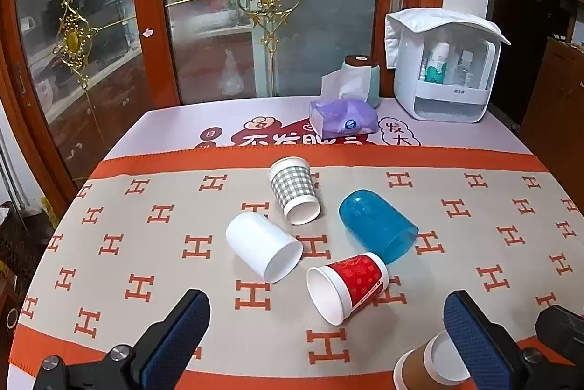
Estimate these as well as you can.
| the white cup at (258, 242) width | 2.4 in |
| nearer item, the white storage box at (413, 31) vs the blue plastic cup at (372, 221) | the blue plastic cup |
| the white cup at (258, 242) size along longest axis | 4.0 in |
